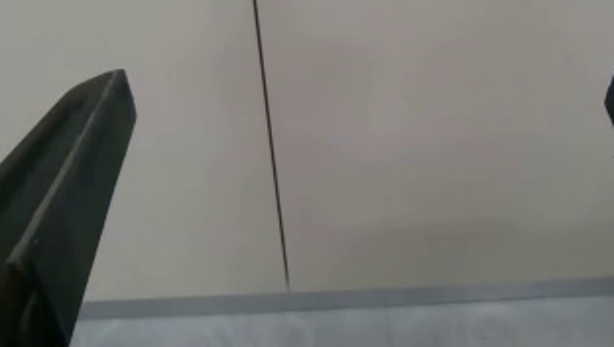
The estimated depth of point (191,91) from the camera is twenty-two inches.
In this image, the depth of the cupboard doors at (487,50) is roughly twenty inches.
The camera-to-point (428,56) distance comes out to twenty-one inches.
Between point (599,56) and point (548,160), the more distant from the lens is point (548,160).
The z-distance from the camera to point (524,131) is twenty-three inches.
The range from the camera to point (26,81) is twenty-one inches.
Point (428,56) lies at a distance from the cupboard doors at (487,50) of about two inches.
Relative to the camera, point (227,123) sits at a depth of twenty-three inches.
